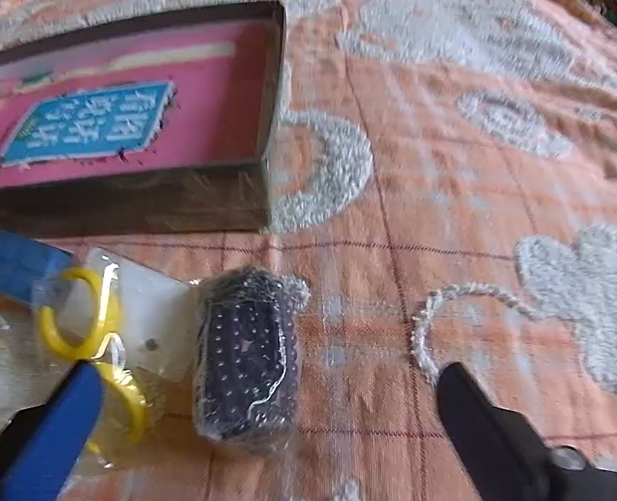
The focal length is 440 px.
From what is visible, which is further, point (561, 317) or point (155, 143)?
point (155, 143)

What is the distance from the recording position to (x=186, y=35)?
0.34m

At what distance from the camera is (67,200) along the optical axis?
7.23 inches

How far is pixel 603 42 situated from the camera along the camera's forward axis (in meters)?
0.35

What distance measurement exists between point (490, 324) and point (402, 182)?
8.5cm

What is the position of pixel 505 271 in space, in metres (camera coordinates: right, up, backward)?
(0.089, -0.010, -0.182)

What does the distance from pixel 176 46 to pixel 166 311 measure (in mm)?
267

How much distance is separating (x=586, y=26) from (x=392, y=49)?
288 millimetres

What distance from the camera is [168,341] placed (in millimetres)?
171

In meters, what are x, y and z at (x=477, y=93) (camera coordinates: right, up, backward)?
(0.120, 0.108, -0.275)

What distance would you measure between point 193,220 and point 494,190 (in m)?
0.15

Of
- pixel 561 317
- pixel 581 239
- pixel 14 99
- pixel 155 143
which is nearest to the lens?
pixel 561 317

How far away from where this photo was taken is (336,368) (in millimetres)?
162

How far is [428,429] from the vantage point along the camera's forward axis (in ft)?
0.47

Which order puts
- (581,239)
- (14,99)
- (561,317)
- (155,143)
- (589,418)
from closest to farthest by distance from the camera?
(589,418) < (561,317) < (581,239) < (155,143) < (14,99)

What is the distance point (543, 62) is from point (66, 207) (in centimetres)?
37.8

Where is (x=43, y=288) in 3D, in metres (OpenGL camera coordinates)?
(-0.114, -0.017, -0.164)

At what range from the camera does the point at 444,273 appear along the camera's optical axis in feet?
0.60

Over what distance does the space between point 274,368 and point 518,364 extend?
9.7cm

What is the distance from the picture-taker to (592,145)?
0.809ft

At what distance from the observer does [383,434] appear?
144 millimetres

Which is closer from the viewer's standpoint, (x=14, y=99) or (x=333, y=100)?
(x=333, y=100)

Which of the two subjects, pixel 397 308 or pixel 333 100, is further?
pixel 333 100
